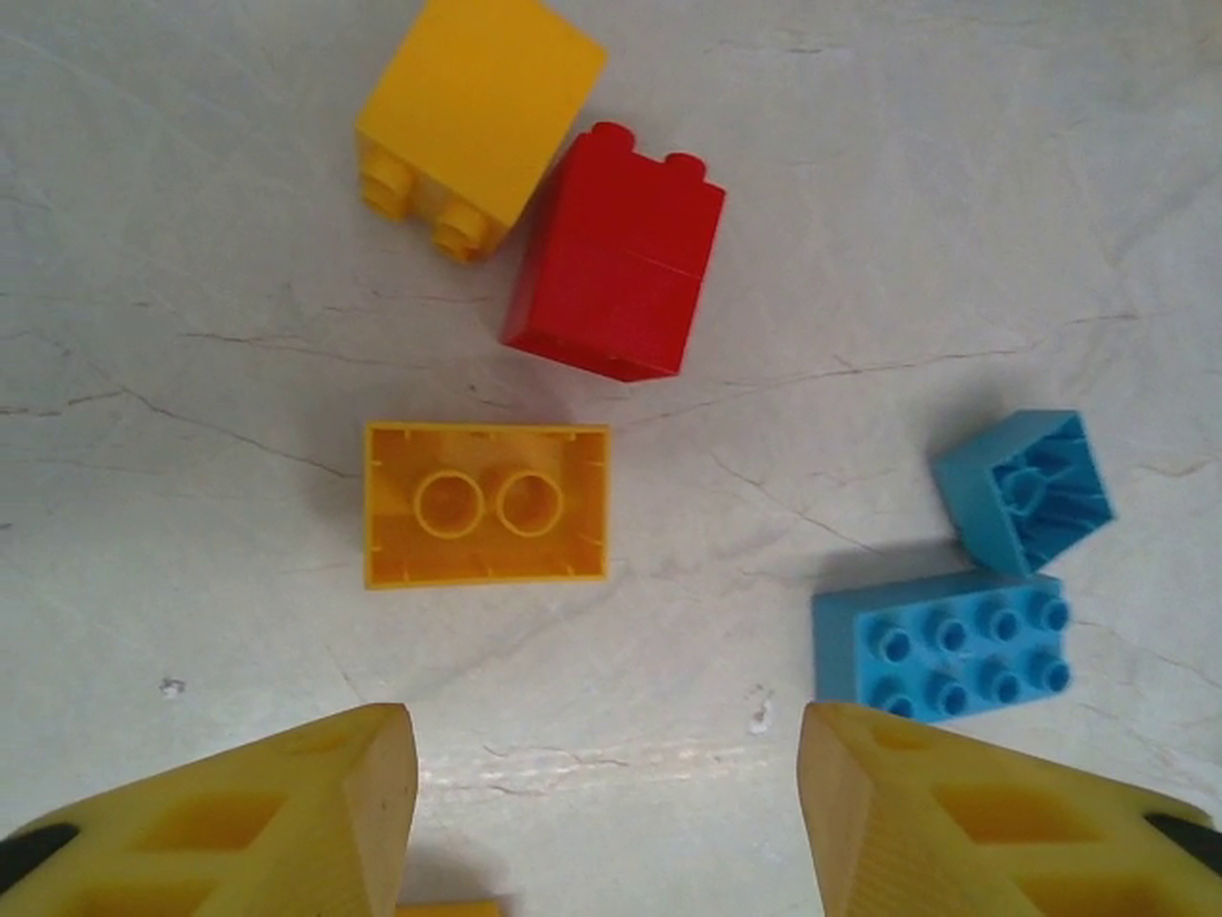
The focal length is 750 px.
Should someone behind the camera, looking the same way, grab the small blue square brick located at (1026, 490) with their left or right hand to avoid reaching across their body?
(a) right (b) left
a
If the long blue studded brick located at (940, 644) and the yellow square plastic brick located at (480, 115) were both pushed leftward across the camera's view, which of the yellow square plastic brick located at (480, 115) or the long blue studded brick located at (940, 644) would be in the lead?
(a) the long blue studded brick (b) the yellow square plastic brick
b
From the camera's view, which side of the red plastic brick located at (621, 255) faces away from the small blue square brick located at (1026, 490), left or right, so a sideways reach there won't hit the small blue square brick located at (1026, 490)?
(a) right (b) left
b
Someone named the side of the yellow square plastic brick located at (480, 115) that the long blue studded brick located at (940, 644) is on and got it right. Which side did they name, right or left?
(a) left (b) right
b
